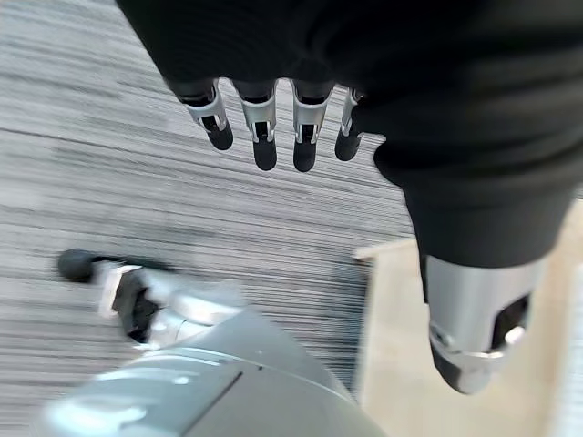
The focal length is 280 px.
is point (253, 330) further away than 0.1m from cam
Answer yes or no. yes
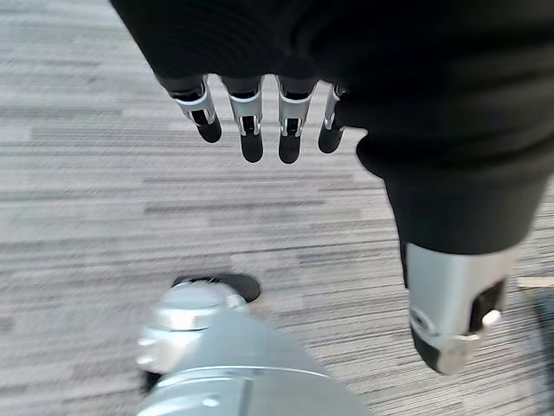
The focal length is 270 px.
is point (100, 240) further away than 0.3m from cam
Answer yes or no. yes
